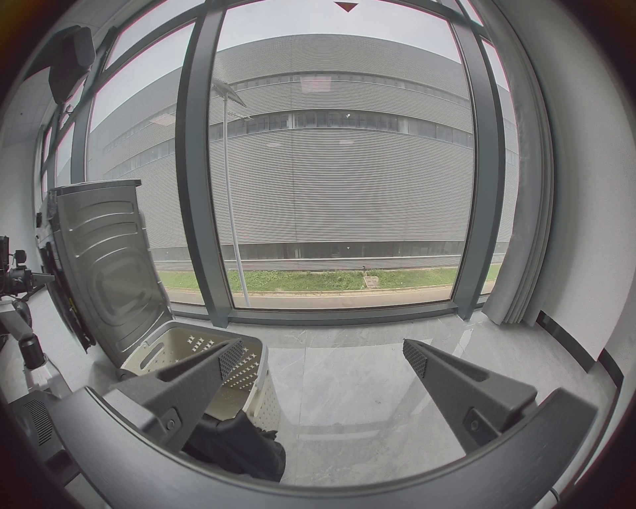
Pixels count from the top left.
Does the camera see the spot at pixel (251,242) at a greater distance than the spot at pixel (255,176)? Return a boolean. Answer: true
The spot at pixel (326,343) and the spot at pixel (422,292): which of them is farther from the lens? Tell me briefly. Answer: The spot at pixel (422,292) is the more distant one.
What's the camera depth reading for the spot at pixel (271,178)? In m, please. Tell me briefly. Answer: About 0.729 metres from the camera.
